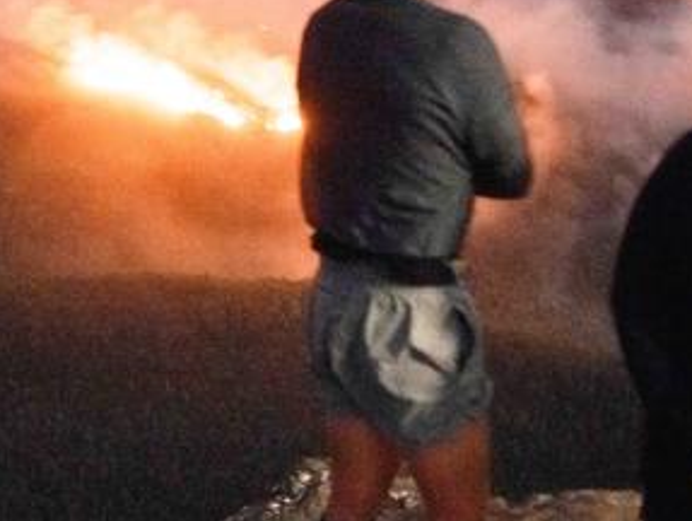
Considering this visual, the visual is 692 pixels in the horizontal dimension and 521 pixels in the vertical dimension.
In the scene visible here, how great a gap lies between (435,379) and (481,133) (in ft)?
3.01

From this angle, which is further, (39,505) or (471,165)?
(39,505)

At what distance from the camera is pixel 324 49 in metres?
4.27

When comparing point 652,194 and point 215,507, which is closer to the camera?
point 652,194

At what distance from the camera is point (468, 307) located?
437 cm

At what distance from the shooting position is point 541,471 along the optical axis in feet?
255

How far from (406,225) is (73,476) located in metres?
74.0

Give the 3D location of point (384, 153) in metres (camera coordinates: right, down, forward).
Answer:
(0.14, -0.37, 4.16)

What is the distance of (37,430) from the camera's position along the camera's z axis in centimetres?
7963

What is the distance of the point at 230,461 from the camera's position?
3026 inches

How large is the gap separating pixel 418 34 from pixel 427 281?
87 cm

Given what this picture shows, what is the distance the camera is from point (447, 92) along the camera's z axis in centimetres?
404

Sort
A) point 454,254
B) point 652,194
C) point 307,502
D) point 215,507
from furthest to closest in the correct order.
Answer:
point 215,507 > point 307,502 > point 454,254 > point 652,194

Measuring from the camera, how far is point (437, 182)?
13.7 ft

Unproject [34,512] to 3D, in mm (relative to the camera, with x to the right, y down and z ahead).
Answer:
(-18155, 14838, 71378)

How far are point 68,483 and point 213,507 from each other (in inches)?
377

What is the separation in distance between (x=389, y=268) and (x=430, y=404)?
53 centimetres

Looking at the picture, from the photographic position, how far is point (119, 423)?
266 ft

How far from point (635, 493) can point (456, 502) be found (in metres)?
6.31

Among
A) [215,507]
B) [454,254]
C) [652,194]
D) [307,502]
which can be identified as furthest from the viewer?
[215,507]

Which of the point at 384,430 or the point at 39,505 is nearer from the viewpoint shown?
the point at 384,430

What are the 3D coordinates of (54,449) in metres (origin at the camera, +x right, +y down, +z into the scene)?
(-18.73, 12.28, 78.57)

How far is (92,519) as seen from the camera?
2756 inches
